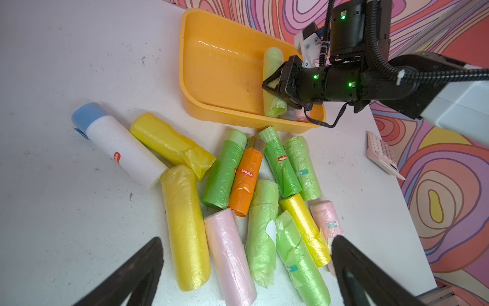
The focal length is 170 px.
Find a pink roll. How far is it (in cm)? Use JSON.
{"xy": [226, 247], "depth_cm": 25.7}
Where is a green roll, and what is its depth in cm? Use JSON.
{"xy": [306, 277], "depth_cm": 29.2}
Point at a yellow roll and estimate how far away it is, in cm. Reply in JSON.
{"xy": [189, 247], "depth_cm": 23.9}
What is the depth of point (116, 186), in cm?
26.5
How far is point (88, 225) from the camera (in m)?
0.237
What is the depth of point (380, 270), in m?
0.066
